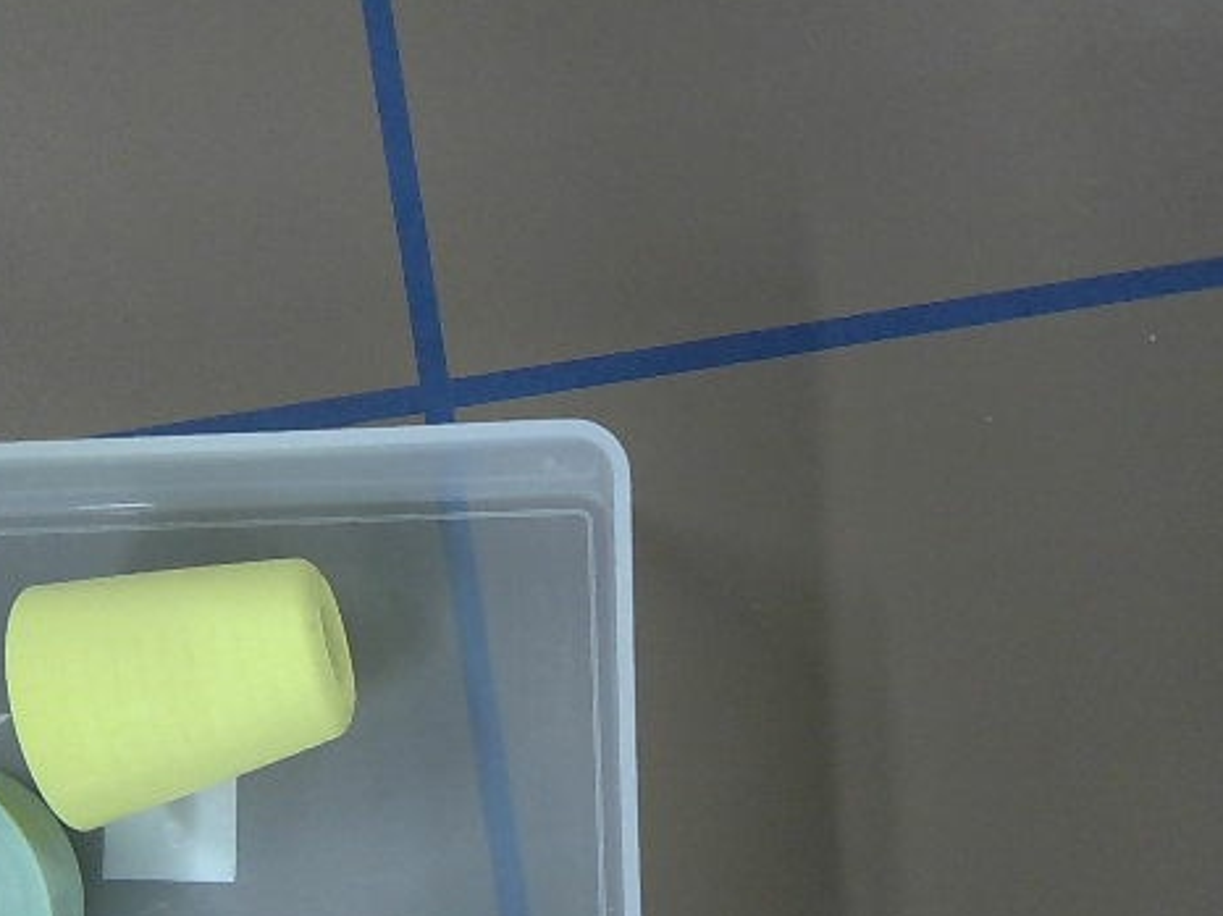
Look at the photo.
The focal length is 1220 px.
- Check whether the yellow cup measures more than 5 cm from side to side. (Y/N)
- Y
- Where along the depth axis is the yellow cup, counting from the camera? A rough figure will do.
- From the lens, the yellow cup is about 34 cm away.
